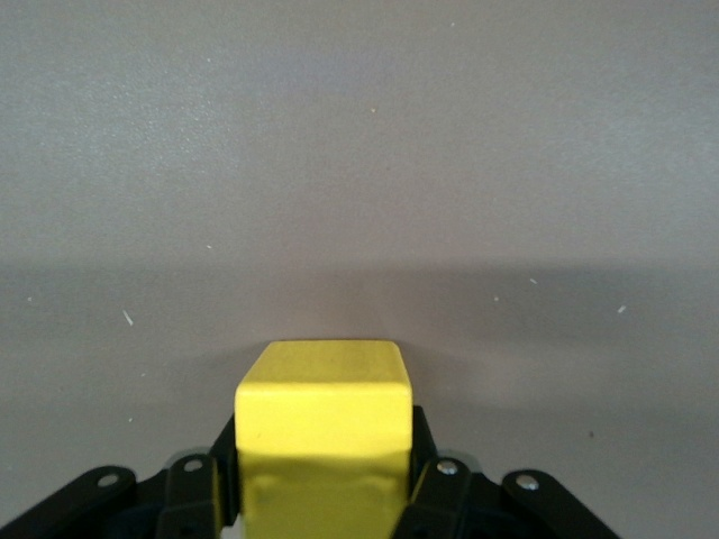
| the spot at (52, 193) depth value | 16.4 cm |
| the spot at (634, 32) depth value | 15.2 cm |
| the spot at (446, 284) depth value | 16.7 cm |
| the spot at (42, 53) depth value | 15.7 cm |
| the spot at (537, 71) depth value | 15.5 cm |
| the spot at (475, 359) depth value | 17.1 cm |
